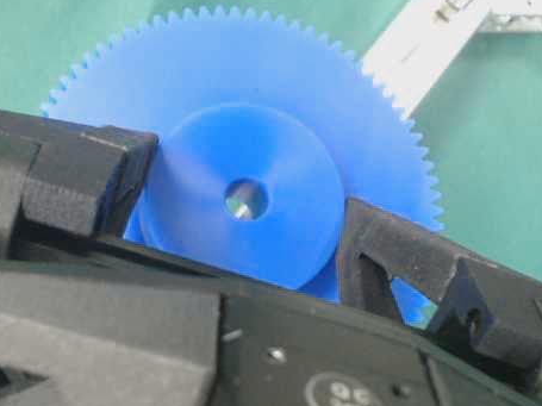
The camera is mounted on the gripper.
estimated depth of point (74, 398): 8.7 centimetres
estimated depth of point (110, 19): 24.9 centimetres
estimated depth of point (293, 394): 8.4 centimetres
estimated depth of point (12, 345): 8.8 centimetres
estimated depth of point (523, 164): 28.0 centimetres
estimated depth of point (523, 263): 27.2 centimetres
